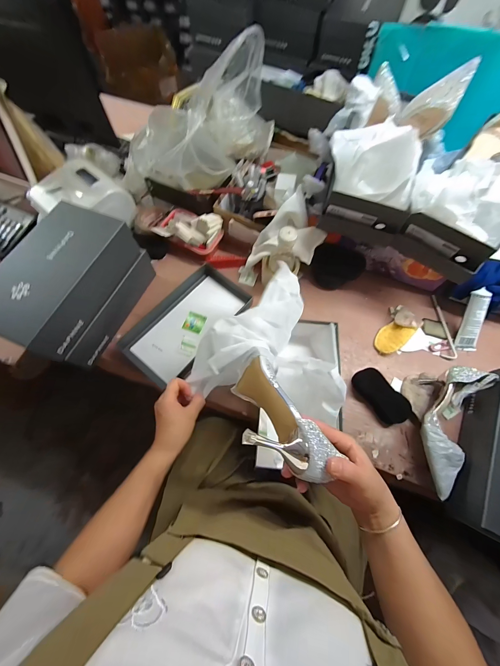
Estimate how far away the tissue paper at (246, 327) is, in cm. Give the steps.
Edges: (193, 391), (300, 294)
Actual size ≈ 27.0 cm
Apparent size = √((300 − 193)² + (391 − 294)²) = 144 px
Focal length ≈ 260 px
Distance = focal length × actual size ÷ apparent size = 260 × 27.0 ÷ 144 = 48.8 cm
